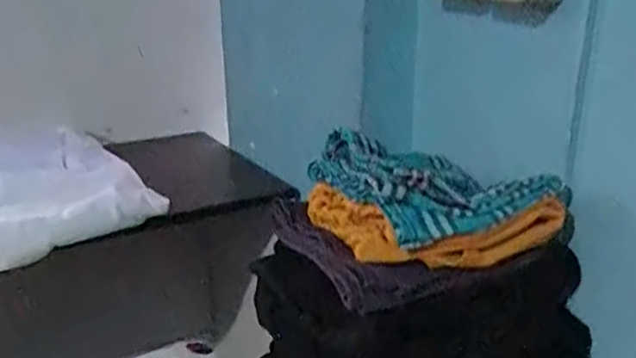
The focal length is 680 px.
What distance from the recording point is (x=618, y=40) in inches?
22.77

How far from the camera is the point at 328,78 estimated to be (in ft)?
4.058

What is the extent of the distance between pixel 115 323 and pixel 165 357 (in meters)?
0.232

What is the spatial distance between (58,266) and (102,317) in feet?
0.484

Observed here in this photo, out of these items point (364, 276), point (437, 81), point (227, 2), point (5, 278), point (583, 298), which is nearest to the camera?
point (364, 276)

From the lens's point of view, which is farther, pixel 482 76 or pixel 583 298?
pixel 482 76

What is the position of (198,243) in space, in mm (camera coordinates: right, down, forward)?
(-158, 86, 898)

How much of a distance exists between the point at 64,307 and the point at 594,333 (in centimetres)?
62.2

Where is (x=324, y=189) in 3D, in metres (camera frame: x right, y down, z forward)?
(0.006, 0.010, 0.648)

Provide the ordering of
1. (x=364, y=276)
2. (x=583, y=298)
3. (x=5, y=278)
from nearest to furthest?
(x=364, y=276), (x=583, y=298), (x=5, y=278)

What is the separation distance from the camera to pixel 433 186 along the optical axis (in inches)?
22.24

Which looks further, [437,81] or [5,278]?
[437,81]

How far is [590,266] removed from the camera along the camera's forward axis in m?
0.650

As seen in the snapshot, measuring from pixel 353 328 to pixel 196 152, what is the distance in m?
0.633

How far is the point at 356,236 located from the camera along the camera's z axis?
593 mm

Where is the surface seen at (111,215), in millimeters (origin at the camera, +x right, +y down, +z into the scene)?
(-237, 42, 780)

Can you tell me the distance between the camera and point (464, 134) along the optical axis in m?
0.846

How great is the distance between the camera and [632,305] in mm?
619

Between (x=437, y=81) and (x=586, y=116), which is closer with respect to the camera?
(x=586, y=116)

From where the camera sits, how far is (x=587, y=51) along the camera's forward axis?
0.602m

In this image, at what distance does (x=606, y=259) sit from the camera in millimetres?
635

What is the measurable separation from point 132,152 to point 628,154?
75.7cm

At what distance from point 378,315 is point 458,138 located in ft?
1.162
